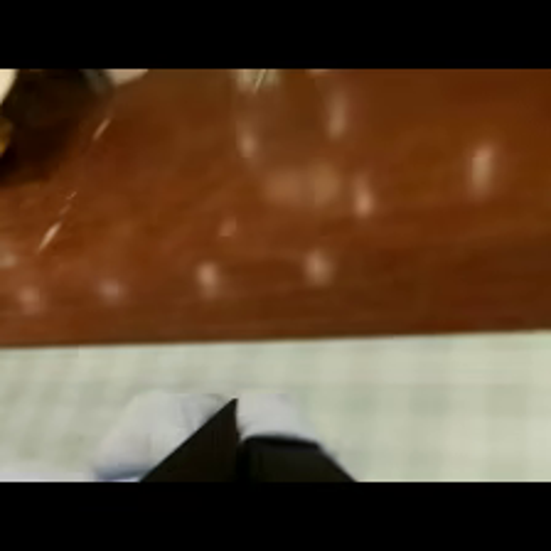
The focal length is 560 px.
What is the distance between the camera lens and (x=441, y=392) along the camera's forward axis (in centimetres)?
59.1

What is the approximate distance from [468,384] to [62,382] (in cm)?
53.9

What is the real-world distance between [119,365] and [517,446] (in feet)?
1.63

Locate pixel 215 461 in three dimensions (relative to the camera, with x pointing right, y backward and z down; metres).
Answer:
(-0.006, -0.141, 0.039)

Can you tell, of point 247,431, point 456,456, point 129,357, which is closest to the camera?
point 247,431

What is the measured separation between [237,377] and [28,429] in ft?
1.03

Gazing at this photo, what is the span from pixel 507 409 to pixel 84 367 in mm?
546

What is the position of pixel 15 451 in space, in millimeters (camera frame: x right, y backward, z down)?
(-304, -770, 198)

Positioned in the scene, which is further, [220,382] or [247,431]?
[220,382]

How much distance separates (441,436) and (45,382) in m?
0.55

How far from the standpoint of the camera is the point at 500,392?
56.7 cm

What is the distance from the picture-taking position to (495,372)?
1.890 ft

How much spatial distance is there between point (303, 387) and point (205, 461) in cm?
52.8

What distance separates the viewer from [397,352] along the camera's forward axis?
62.6 centimetres

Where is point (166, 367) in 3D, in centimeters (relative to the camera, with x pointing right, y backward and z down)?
(-9.7, -75.0, 8.2)

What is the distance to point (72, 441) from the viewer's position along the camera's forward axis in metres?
0.75

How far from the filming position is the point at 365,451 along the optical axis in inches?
23.73

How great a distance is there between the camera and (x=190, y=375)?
2.389ft

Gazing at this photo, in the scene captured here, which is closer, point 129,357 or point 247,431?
point 247,431

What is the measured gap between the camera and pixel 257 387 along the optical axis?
2.237 feet

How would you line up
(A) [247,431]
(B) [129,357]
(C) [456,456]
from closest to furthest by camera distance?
(A) [247,431]
(C) [456,456]
(B) [129,357]

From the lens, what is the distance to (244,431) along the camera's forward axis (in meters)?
0.18
